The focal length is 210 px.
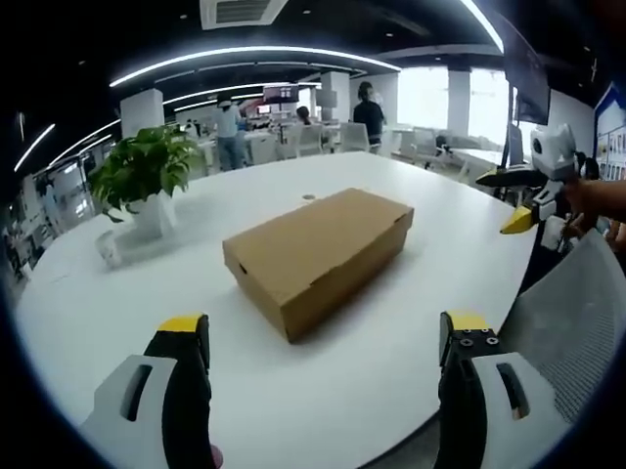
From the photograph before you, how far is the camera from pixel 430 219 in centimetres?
51.0

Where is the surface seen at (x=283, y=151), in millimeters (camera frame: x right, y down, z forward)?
(-607, -1182, 3101)

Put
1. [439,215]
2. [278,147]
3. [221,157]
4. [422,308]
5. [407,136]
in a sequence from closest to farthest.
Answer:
1. [422,308]
2. [439,215]
3. [221,157]
4. [278,147]
5. [407,136]

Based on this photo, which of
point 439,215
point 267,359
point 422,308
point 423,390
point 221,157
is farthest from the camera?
point 221,157

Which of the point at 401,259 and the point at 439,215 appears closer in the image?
the point at 401,259

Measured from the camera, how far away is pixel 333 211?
1.162 ft

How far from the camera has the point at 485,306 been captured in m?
0.250

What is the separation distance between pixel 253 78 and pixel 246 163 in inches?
170.63

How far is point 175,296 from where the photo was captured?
0.954 feet

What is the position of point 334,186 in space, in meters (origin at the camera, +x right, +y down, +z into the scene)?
(0.044, -0.144, 0.730)

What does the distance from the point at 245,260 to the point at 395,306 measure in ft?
0.734

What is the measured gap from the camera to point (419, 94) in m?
4.331

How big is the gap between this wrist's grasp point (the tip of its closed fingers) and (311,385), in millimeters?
146

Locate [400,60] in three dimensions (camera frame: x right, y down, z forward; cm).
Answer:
(223.9, -473.0, 414.9)

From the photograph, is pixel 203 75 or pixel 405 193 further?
pixel 203 75

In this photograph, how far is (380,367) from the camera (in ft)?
0.659

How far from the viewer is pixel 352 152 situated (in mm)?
1275

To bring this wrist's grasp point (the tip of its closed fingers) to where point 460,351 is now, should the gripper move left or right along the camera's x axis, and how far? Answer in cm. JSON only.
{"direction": "right", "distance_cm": 5.9}

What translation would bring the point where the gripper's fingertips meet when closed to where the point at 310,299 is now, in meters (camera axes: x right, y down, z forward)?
(-0.010, 0.030, 0.095)

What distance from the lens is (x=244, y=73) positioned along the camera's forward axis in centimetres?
455.4

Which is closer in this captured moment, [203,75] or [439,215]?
[439,215]

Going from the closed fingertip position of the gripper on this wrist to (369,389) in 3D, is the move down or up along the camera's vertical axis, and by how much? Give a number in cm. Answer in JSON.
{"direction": "down", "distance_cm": 13.5}

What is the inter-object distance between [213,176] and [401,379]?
3.633ft

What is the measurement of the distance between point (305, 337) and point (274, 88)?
3.711 m

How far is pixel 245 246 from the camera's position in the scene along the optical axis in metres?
0.271

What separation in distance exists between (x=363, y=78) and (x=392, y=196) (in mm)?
7118

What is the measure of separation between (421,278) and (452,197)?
1.559ft
